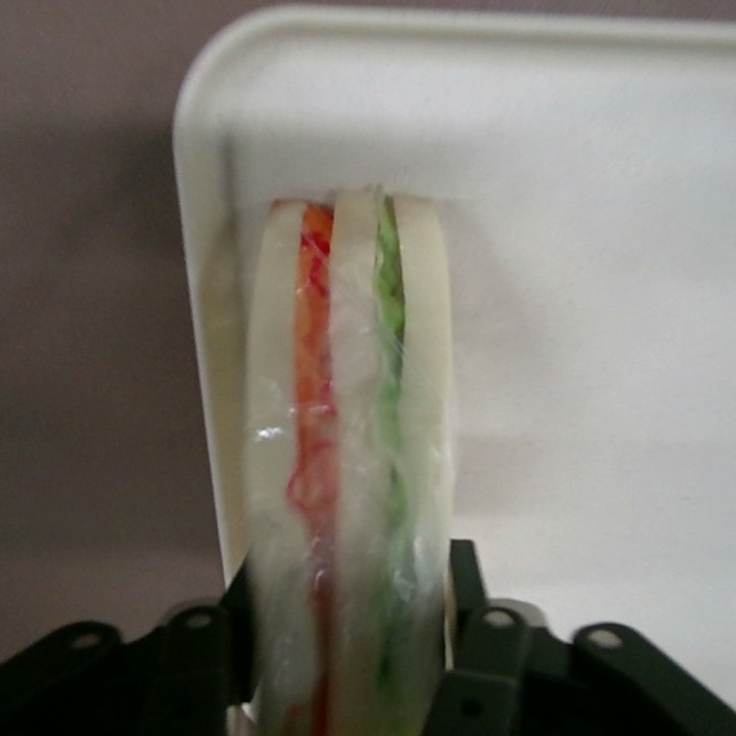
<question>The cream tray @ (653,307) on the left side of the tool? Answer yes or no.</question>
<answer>no</answer>
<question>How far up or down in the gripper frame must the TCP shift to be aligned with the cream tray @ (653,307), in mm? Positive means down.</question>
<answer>-69</answer>
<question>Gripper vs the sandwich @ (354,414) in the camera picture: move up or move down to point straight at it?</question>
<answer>up</answer>
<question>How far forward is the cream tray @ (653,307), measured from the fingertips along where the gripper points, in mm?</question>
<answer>32</answer>
